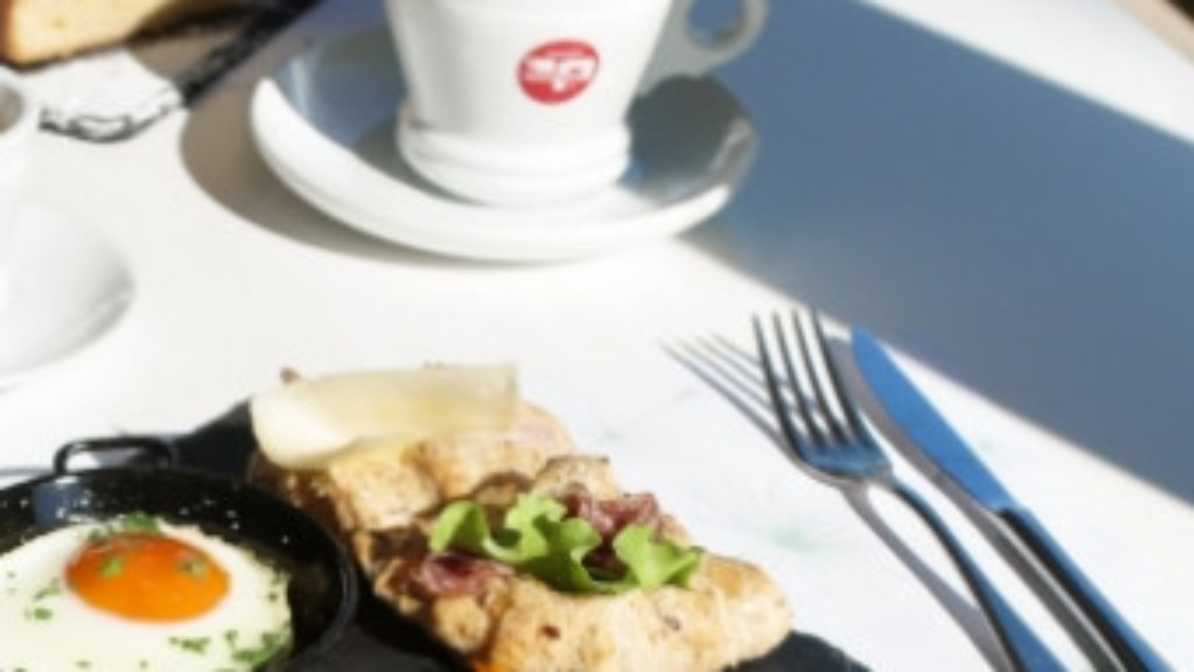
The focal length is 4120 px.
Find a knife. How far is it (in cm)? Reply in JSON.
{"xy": [1031, 547], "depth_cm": 110.9}
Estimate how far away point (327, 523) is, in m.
1.05
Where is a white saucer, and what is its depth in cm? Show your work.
Pixel: (411, 211)
Endpoints: (253, 134), (737, 190)
Size in the image = √((737 − 253)² + (190 − 134)²) = 487 px
True size ≈ 14.9 cm
Depth = focal length × true size ÷ size in the image = 4120 × 14.9 ÷ 487 = 126.1 cm
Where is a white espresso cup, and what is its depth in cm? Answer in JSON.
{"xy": [540, 29], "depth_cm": 119.4}
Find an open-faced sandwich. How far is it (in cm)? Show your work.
Pixel: (512, 537)
Endpoints: (260, 397), (758, 656)
Size in the image = √((758 − 260)² + (656 − 397)²) = 561 px
True size ≈ 14.0 cm
Depth = focal length × true size ÷ size in the image = 4120 × 14.0 ÷ 561 = 102.8 cm
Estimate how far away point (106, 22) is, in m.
1.30
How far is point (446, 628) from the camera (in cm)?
100.9
